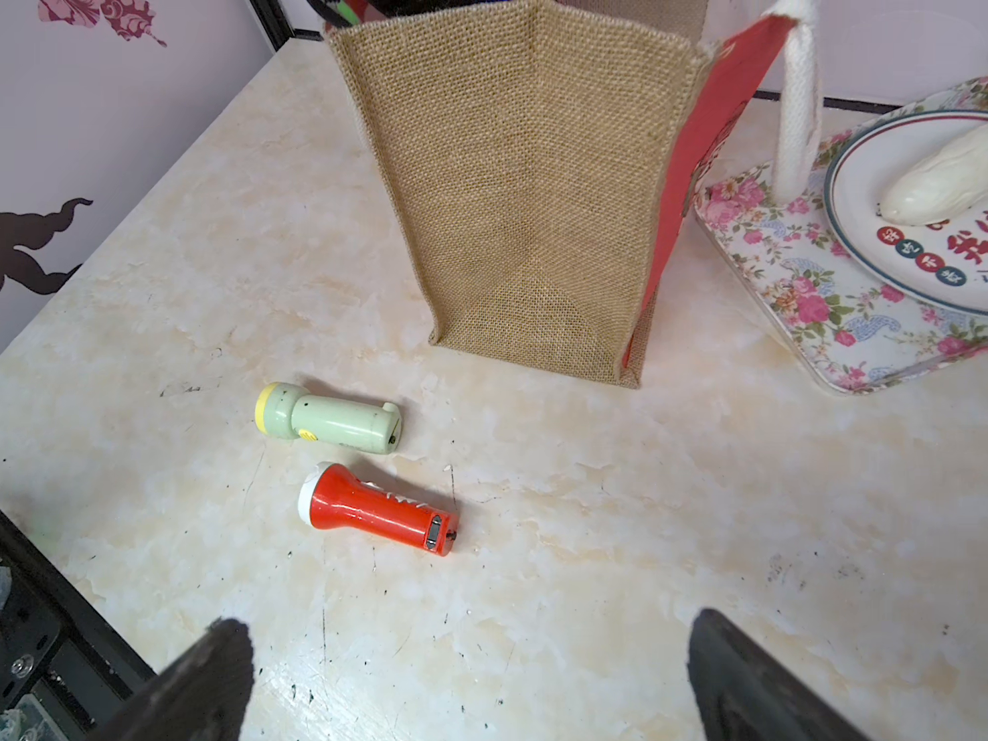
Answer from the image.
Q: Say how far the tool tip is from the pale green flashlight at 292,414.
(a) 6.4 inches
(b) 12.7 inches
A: b
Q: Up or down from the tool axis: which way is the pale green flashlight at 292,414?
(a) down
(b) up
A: a
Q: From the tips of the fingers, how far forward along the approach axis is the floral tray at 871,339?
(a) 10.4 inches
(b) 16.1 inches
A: a
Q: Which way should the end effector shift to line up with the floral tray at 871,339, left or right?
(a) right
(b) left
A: a
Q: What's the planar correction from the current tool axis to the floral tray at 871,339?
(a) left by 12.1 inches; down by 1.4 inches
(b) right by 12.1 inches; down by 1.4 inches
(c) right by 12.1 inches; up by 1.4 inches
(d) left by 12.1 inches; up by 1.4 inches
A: b
